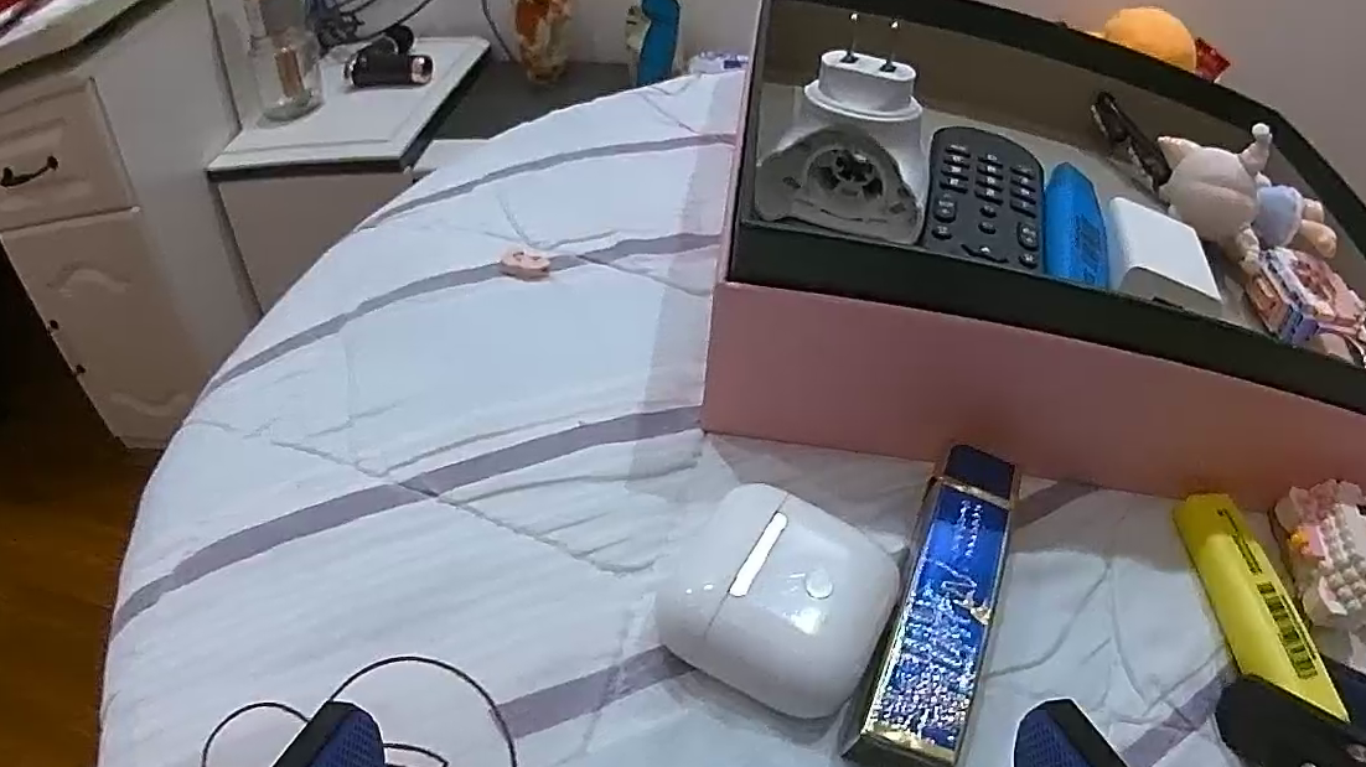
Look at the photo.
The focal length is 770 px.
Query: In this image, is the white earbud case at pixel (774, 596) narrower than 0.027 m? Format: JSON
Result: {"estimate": false}
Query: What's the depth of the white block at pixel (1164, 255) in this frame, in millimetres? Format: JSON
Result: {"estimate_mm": 215}
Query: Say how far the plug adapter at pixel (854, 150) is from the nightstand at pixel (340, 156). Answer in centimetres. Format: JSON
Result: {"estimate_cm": 79.6}
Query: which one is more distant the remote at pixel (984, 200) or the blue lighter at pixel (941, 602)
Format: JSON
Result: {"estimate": "remote"}
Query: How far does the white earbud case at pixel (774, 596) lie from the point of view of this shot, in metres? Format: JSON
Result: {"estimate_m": 0.140}
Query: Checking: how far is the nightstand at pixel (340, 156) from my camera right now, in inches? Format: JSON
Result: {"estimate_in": 31.0}
